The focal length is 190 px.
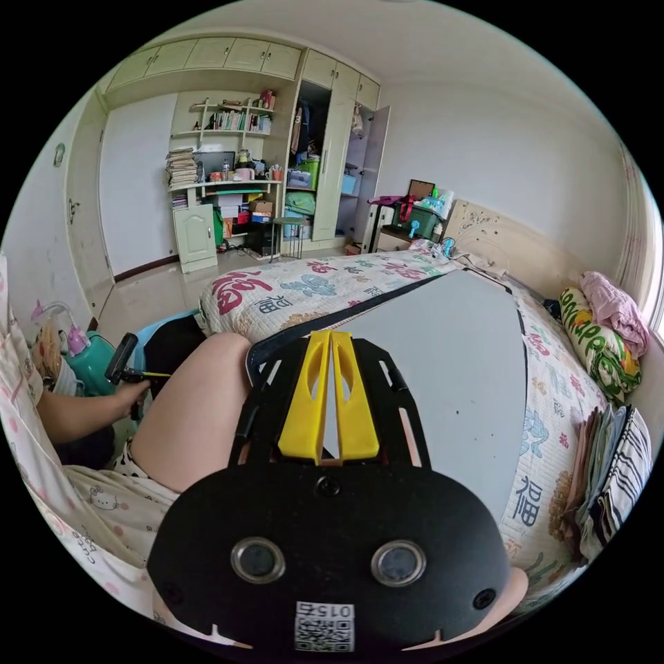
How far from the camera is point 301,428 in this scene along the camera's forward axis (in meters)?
0.065

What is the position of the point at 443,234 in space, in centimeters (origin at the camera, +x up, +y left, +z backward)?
(142.3, -158.6, -225.1)

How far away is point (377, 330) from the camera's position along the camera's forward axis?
0.469 meters

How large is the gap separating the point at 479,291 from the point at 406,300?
0.729 m

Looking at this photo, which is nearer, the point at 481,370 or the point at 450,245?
the point at 481,370

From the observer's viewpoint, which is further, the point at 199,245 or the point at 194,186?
the point at 199,245

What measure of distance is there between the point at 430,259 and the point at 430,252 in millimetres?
426

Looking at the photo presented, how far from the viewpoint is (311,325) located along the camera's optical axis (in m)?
0.440

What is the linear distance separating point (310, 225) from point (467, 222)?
7.926ft

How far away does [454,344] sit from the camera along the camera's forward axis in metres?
0.462

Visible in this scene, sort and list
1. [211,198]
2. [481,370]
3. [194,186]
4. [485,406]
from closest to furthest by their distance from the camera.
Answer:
[485,406]
[481,370]
[194,186]
[211,198]

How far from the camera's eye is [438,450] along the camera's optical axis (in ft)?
0.800

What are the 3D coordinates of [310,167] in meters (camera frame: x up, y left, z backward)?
(2.582, 0.290, -2.309)

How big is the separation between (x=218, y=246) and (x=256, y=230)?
619 mm

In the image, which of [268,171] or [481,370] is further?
[268,171]

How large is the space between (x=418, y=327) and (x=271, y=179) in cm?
289.6

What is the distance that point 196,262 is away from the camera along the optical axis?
6.977 ft

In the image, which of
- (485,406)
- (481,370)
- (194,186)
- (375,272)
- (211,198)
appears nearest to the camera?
(485,406)

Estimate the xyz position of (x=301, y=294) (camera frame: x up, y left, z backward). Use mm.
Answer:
(132, 89, -595)

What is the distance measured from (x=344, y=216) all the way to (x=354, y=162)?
1.088m

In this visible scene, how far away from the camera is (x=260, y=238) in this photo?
250.7 cm

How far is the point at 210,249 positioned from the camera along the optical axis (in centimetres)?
215.6

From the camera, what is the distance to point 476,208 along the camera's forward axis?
1.822 meters
